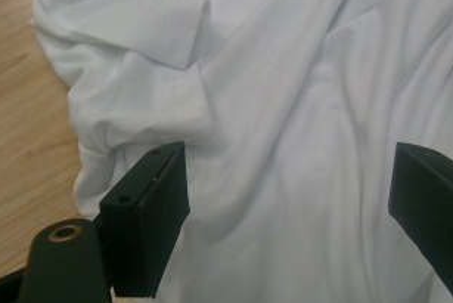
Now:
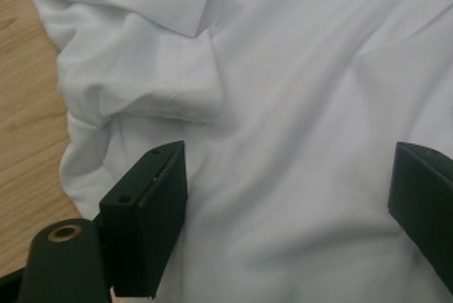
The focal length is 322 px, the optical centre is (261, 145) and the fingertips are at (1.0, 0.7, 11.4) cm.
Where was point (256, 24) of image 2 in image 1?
[240, 55]
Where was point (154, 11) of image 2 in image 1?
[149, 48]
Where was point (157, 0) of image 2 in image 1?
[151, 39]
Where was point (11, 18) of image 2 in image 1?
[22, 54]
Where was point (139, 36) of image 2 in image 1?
[137, 71]
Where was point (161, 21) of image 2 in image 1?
[156, 57]
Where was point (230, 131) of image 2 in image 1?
[221, 151]
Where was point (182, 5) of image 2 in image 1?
[174, 42]
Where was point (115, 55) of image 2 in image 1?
[118, 90]
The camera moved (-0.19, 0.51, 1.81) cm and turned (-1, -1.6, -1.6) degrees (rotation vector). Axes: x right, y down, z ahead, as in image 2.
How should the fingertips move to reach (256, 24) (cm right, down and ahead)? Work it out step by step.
Same point in image 1: (240, 55)
Lens distortion: small
With the camera's turn undone = (240, 55) rotated by (1, 1.6, 1.6) degrees = (252, 49)
Parallax in y = 49 − 24 = 25 px
Pixels from centre = 49 − 145 = -96 px
Depth = (focal length × move down − pixels from centre × move ahead) / parallax = (322 × 0.51 − (-96) × 1.81) / 25 = (164.22 − (-173.76)) / 25 = 337.98 / 25 = 13.5 cm
Right of the camera = (x − centre x) × depth / focal length = (256 − 261) × 13.5 / 322 = -0.2 cm
Down from the camera = (y − centre y) × depth / focal length = (24 − 145) × 13.5 / 322 = -5.1 cm
Offset = (right, down, depth) − fingertips = (-0.2, -5.1, 13.5) − (1.0, 0.7, 11.4) = (-1.2, -5.8, 2.1) cm
If I closed now, would that point be between the fingertips? no
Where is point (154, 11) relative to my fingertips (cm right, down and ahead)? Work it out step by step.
Same point in image 1: (149, 48)
Lens distortion: small
With the camera's turn undone = (149, 48) rotated by (1, 1.6, 1.6) degrees = (161, 40)
Parallax in y = 40 − 11 = 29 px
Pixels from centre = 40 − 145 = -105 px
Depth = (focal length × move down − pixels from centre × move ahead) / parallax = (322 × 0.51 − (-105) × 1.81) / 29 = (164.22 − (-190.05)) / 29 = 354.27 / 29 = 12.2 cm
Right of the camera = (x − centre x) × depth / focal length = (154 − 261) × 12.2 / 322 = -4.1 cm
Down from the camera = (y − centre y) × depth / focal length = (11 − 145) × 12.2 / 322 = -5.1 cm
Offset = (right, down, depth) − fingertips = (-4.1, -5.1, 12.2) − (1.0, 0.7, 11.4) = (-5.1, -5.8, 0.8) cm
If I closed now, would that point be between the fingertips? no
